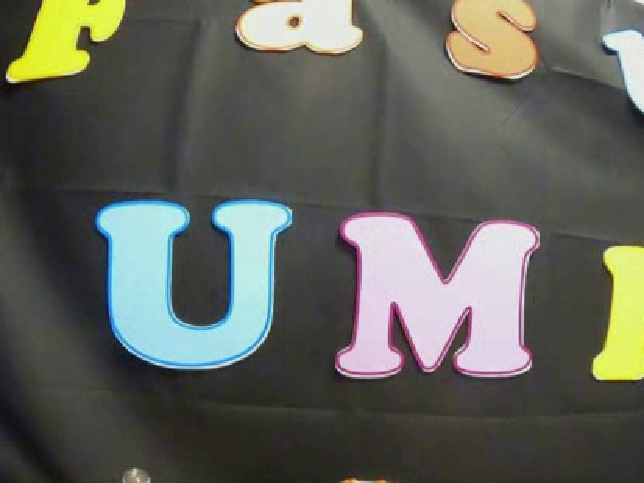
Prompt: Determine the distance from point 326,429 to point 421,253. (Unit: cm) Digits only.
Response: 37.0

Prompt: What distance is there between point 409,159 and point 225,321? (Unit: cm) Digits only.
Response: 44.1

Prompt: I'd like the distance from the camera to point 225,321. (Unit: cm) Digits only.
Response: 80.0

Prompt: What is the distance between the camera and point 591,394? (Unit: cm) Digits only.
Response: 78.1

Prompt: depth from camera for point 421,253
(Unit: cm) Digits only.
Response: 82.2

